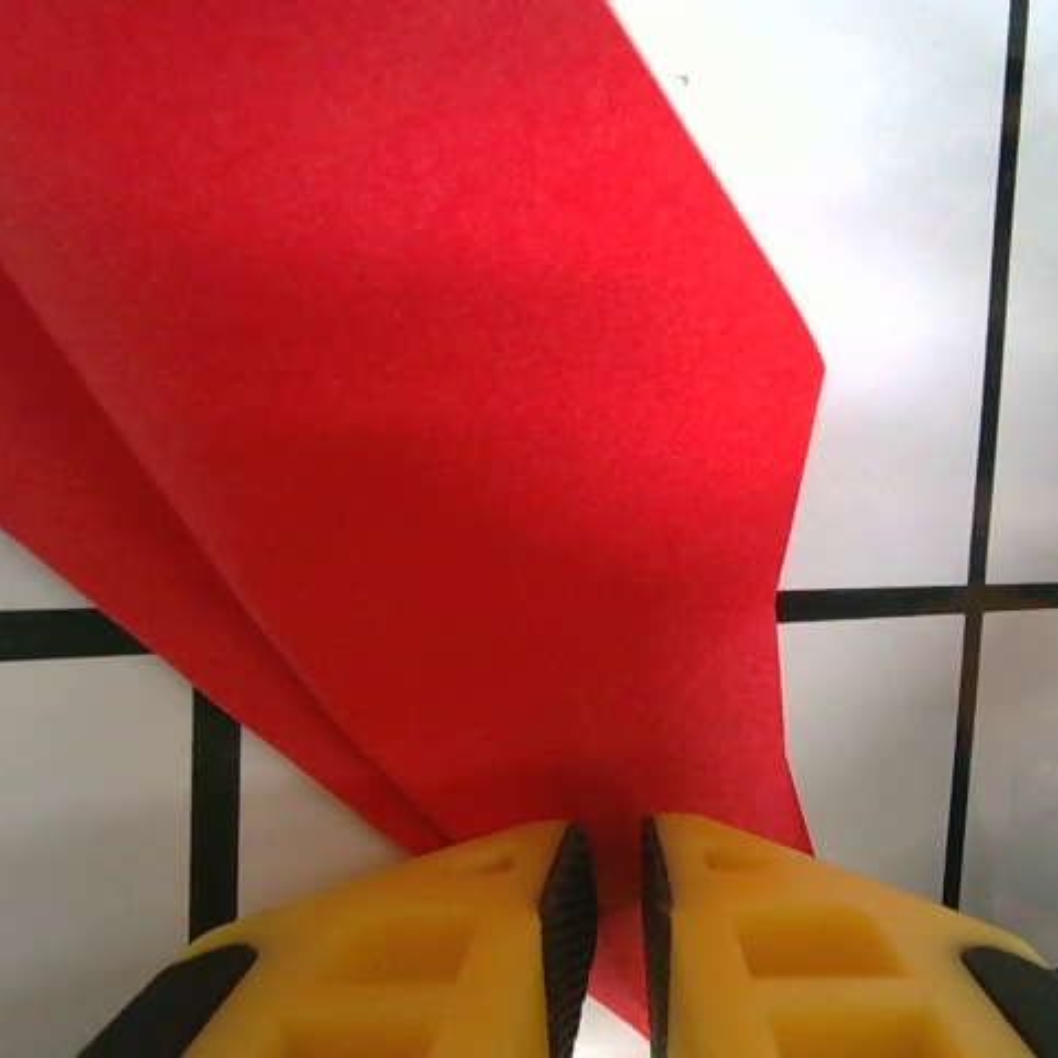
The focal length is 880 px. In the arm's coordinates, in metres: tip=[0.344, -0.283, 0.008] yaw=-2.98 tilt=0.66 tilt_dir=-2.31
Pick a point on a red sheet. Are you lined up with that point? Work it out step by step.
Red sheet: pixel (400, 276)
Going straight down, the gripper lands at: (606, 851)
Offset right in the picture ≈ -0.023 m
Offset up in the picture ≈ 0.057 m
Picture right, in the arm's axes = (cos(yaw), sin(yaw)) = (cos(-2.98), sin(-2.98)) = (-0.987, -0.161)
Picture up, in the arm's axes = (-sin(yaw), cos(yaw)) = (0.161, -0.987)
Move = offset right × picture right + offset up × picture up = -0.023 × (-0.987, -0.161) + 0.057 × (0.161, -0.987) = (0.032, -0.053) m
Target = tip + move = (0.344, -0.283) + (0.032, -0.053) = (0.376, -0.336) m
Length of the move = √(0.032² + (-0.053)²) = 0.062 m
Lined up (within 0.02 m)? 0.062 ≥ 0.02, so no
